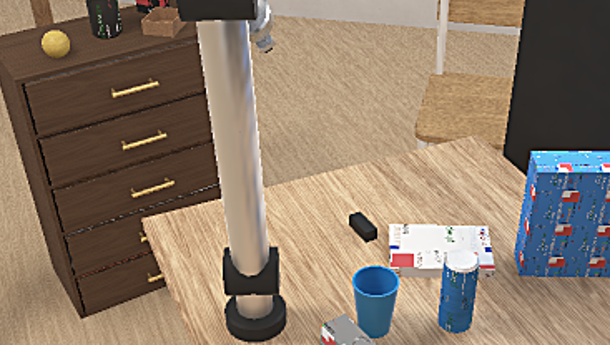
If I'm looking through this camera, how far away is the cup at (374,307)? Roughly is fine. The distance between the lens and the cup at (374,307) is 1.2 metres.
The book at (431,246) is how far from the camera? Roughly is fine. The camera is separated from the book at (431,246) by 1.4 metres.
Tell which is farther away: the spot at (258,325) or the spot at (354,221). Comparing how far the spot at (258,325) and the spot at (354,221) are from the camera, the farther is the spot at (354,221).
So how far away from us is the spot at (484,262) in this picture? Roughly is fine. The spot at (484,262) lies at roughly 1.3 metres from the camera.
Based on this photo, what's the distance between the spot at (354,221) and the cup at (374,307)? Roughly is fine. The straight-line distance between the spot at (354,221) and the cup at (374,307) is 0.3 metres.
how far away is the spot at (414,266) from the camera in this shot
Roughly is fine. Seen from the camera, the spot at (414,266) lies at a depth of 1.3 metres.
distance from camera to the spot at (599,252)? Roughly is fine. The camera sees the spot at (599,252) at a depth of 1.3 metres.
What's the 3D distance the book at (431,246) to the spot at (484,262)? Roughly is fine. Taking depth into account, the book at (431,246) and the spot at (484,262) are 0.1 metres apart.
